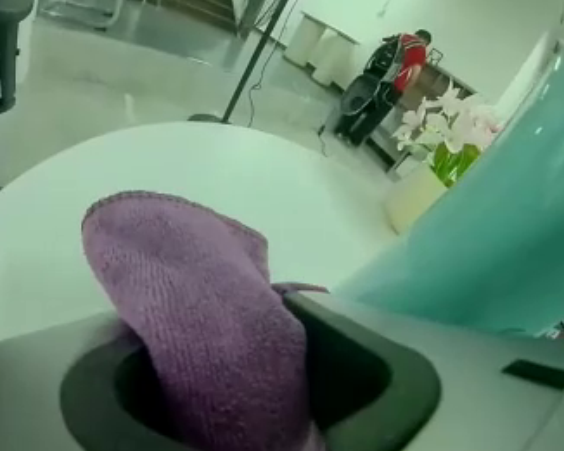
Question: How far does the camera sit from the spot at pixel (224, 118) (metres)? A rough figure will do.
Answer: About 1.49 m

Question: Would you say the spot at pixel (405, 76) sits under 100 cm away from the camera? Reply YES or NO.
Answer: NO

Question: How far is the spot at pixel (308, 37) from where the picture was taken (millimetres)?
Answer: About 3223 mm

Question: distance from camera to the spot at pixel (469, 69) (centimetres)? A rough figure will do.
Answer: About 226 cm

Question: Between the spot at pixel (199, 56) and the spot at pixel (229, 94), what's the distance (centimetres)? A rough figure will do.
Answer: About 38 cm

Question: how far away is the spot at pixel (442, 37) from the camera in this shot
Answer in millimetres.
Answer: About 2342 mm

